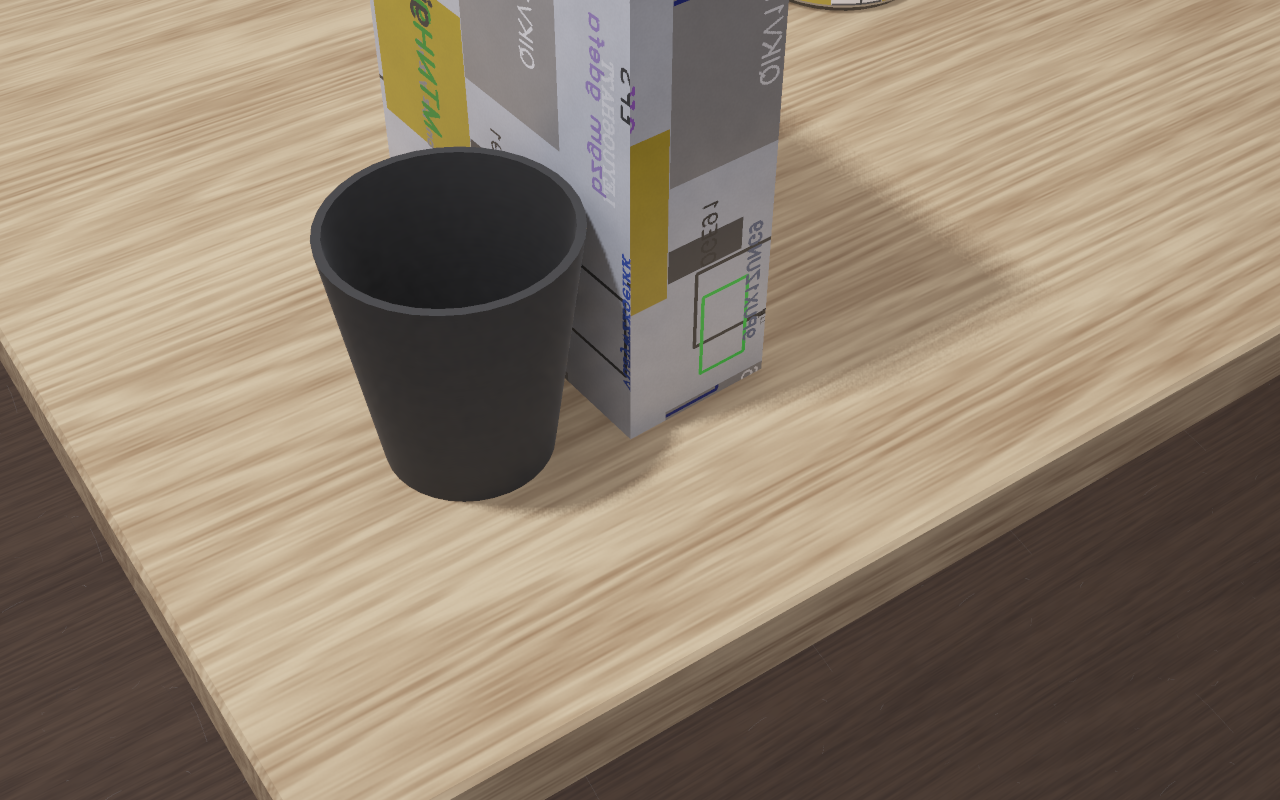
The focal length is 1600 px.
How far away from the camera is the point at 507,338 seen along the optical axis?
17.95 inches

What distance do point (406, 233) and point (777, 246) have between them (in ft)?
0.526

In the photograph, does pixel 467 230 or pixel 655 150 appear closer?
pixel 655 150

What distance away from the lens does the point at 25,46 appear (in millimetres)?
709

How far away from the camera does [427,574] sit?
0.490 metres

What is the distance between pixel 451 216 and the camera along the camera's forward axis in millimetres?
511

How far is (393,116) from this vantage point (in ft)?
1.888

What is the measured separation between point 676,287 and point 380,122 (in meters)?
0.220

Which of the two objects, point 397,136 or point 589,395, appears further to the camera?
point 397,136

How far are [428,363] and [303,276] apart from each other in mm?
154

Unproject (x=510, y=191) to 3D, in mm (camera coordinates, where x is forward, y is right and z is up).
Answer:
(502, -41, 66)

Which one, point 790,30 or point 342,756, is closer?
point 342,756

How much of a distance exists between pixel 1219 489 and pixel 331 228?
141.3cm

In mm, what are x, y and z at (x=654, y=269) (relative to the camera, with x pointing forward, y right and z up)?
(488, 4, 40)

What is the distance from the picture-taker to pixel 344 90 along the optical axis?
0.684m

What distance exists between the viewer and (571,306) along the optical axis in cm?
47.7

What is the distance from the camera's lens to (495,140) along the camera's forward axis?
20.36 inches
